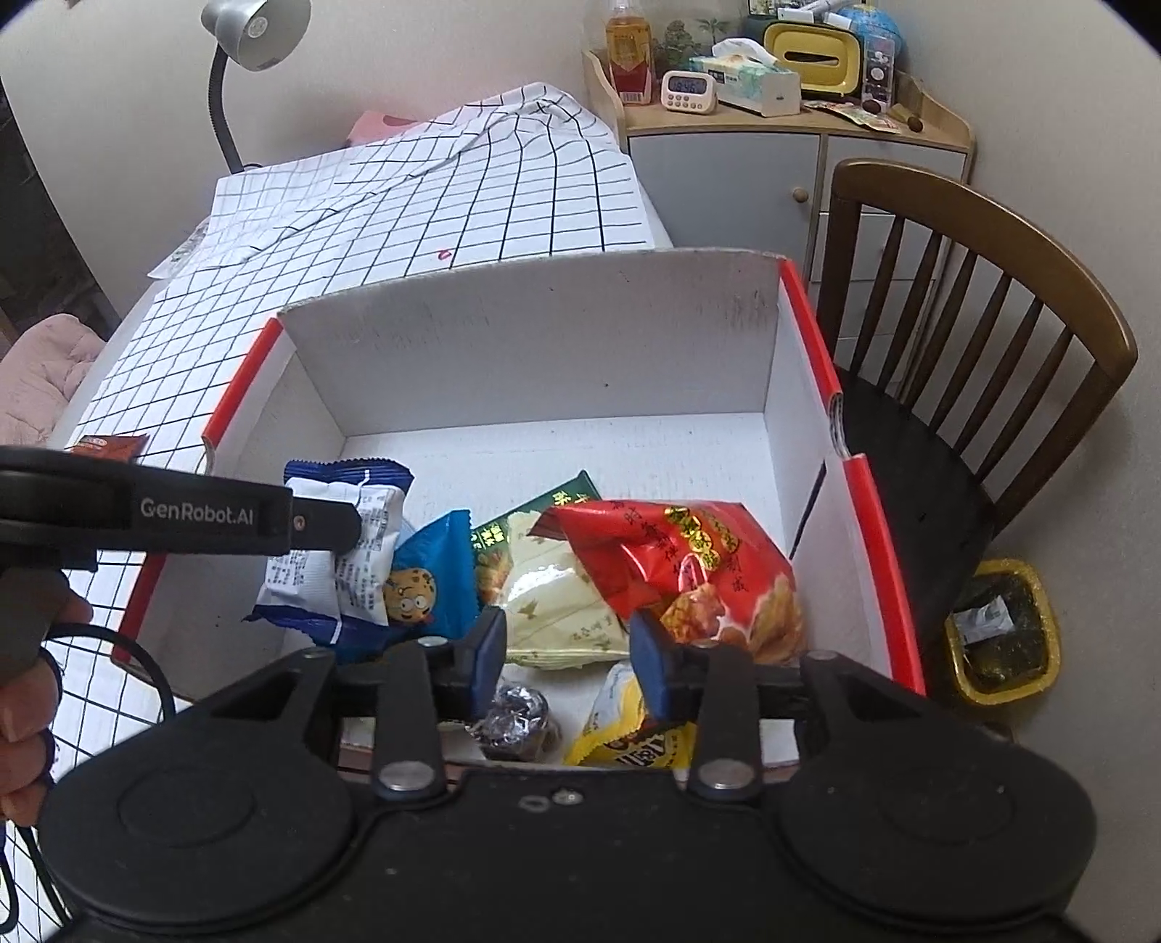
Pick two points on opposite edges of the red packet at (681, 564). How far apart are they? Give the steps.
Physical size ≈ 9.8 cm
Opposite edges: (535, 526), (795, 595)
Size in pixels = √((795 - 535)² + (595 - 526)²) = 269 px
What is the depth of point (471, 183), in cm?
60.1
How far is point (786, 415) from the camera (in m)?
0.254
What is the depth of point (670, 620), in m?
0.168
